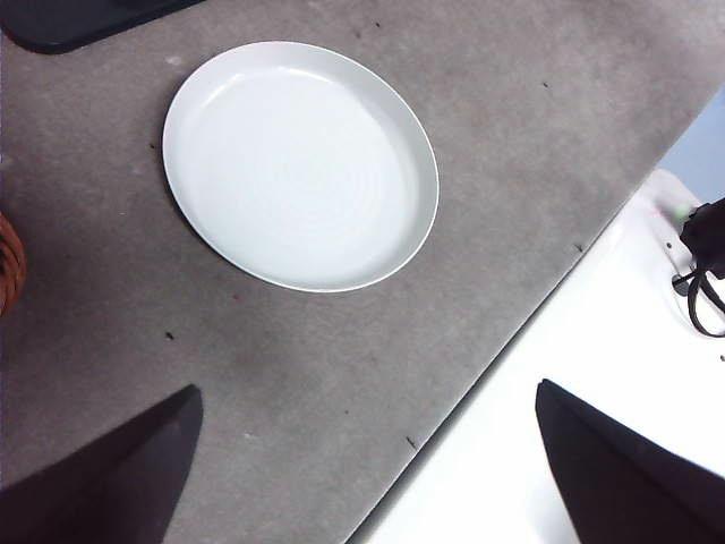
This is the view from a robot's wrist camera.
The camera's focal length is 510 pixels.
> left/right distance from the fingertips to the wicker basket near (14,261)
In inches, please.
Left 6.2 inches.
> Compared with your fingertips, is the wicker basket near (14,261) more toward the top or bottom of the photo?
Top.
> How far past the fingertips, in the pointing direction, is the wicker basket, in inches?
4.2 inches.
